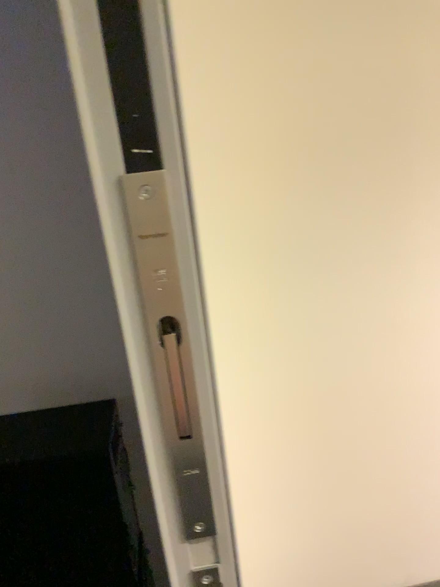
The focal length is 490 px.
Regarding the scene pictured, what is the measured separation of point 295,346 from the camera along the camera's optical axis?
133 cm

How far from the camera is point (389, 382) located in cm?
141

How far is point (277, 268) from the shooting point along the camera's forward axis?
1.25 m

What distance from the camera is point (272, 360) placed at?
133 centimetres

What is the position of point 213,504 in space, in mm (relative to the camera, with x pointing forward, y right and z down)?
(427, -5, 190)

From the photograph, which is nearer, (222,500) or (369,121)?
(222,500)

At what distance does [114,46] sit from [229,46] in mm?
837

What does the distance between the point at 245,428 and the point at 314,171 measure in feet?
2.41

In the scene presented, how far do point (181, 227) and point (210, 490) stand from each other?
9.1 inches

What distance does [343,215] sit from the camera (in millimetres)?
1221

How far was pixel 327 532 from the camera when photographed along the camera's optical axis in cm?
157

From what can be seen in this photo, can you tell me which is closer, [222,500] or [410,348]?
[222,500]

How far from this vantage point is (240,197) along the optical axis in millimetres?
1171

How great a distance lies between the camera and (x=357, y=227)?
4.06 feet

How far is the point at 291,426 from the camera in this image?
141cm

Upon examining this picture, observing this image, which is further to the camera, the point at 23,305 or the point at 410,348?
the point at 410,348

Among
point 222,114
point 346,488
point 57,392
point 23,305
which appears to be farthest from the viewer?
point 346,488

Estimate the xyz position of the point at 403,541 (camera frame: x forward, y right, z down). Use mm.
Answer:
(1628, 615, 846)

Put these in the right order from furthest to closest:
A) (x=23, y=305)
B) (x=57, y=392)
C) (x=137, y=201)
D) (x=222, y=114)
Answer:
(x=57, y=392), (x=23, y=305), (x=222, y=114), (x=137, y=201)

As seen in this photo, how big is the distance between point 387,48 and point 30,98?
0.80 meters

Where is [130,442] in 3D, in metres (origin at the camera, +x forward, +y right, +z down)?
(1.28, -0.23, 0.41)

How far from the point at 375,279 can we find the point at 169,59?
1.08 m

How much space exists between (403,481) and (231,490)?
556mm
